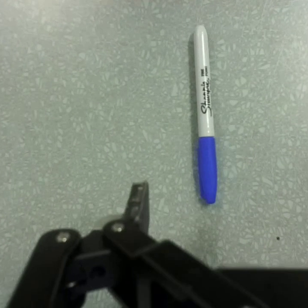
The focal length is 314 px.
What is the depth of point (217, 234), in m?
0.256
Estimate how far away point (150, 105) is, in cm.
26.0
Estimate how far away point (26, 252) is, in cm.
27.8
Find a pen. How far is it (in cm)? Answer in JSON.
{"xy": [205, 120], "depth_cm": 25.1}
